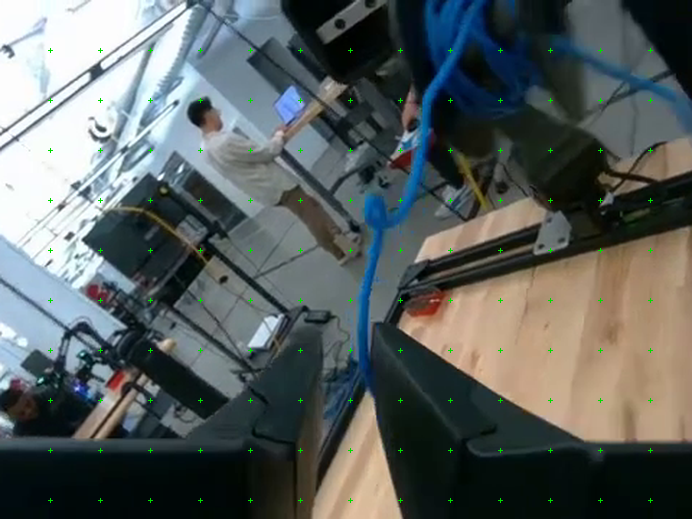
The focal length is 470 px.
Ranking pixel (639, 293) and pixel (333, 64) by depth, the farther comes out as pixel (639, 293).
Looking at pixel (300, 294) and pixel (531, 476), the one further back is pixel (300, 294).
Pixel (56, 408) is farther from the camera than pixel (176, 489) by two hundred fifty-eight centimetres.
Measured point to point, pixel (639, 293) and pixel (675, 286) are three centimetres apart.
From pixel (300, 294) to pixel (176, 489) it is three hundred eighty-two centimetres.
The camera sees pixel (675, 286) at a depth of fifty-one centimetres.
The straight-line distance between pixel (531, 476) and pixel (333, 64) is twenty-six centimetres.
